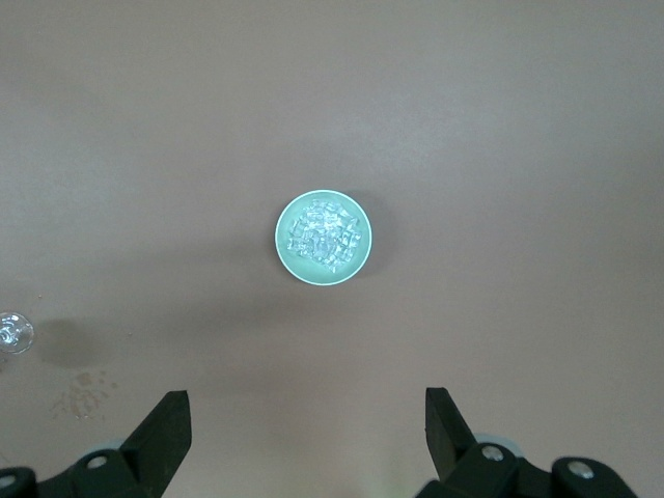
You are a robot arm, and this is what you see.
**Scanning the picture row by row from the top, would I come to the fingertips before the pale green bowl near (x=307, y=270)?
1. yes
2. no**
2

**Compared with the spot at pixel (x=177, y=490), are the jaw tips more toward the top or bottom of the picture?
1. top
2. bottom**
1

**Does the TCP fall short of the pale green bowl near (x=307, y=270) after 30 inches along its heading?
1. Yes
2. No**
2

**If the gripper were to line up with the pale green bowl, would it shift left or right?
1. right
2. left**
2

